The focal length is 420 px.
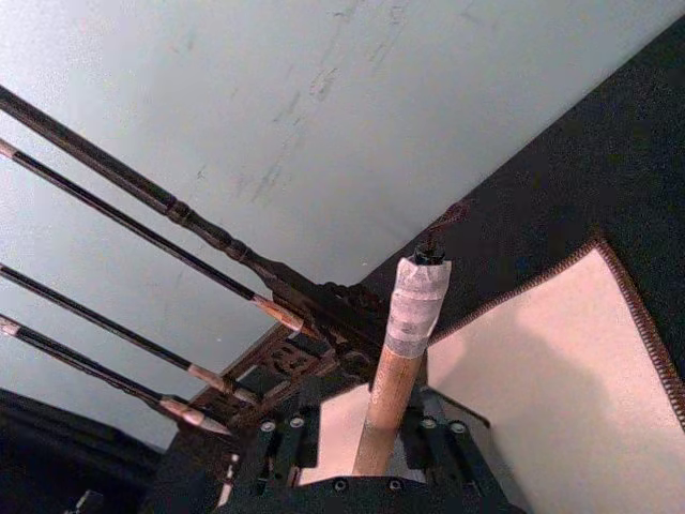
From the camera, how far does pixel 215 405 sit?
16.15 inches

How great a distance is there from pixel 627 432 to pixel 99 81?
18.64 inches

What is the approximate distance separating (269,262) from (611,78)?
28.4 centimetres

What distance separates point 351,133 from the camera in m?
0.389

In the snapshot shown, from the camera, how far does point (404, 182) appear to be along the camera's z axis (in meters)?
0.415

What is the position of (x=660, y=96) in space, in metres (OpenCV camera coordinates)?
(0.201, -0.101, 0.262)

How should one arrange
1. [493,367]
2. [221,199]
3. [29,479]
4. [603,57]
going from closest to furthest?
1. [493,367]
2. [603,57]
3. [221,199]
4. [29,479]

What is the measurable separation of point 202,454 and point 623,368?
1.310 ft

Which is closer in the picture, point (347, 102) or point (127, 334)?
point (127, 334)

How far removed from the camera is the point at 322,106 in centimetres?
37.6

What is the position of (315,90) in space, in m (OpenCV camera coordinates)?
(-0.022, -0.146, 0.367)

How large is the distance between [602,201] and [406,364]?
0.191 metres

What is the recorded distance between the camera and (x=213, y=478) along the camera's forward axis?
1.863ft

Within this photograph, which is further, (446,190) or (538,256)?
(446,190)

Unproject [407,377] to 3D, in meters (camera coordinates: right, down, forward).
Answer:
(0.022, 0.039, 0.138)

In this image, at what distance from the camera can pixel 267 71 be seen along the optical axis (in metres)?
0.362

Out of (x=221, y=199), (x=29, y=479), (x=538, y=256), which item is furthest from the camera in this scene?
(x=29, y=479)

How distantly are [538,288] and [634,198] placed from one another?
7.2 cm

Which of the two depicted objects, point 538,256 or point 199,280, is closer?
point 538,256

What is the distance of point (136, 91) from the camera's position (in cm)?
39.3

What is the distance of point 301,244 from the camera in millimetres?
493

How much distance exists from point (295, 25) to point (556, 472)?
0.344 m

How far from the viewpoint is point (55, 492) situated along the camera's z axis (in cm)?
88.2
